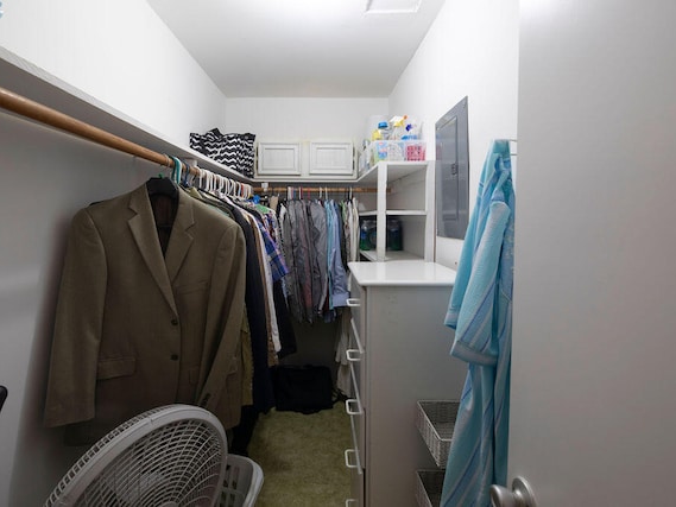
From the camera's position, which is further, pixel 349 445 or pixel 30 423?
pixel 349 445

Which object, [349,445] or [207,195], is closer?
[207,195]

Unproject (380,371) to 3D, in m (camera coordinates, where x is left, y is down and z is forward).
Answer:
(-0.15, 0.41, 1.20)

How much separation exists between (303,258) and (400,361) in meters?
1.39

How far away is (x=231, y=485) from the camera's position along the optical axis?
129cm

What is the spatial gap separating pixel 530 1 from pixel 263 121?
276cm

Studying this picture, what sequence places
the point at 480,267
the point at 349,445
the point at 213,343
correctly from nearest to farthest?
the point at 480,267 < the point at 213,343 < the point at 349,445

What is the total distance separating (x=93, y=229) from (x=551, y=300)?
1.20 metres

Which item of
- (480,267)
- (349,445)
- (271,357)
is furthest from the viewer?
(349,445)

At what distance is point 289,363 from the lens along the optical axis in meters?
3.00

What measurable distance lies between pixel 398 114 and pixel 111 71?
196 centimetres

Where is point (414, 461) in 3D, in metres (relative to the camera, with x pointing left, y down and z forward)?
(-0.27, 0.74, 1.23)

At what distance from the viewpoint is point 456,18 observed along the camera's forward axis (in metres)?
1.60

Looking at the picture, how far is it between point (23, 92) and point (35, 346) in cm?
73

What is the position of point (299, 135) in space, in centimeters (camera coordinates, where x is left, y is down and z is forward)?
(35, -105, 302)

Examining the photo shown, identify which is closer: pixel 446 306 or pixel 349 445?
pixel 446 306

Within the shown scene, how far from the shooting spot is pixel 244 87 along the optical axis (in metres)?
2.76

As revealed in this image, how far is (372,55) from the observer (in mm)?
2262

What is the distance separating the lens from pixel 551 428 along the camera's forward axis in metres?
0.48

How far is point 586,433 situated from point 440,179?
1576mm

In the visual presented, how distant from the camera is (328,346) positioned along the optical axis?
3.06m

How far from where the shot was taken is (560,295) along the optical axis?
0.47 metres

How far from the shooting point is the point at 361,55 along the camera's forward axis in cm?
225
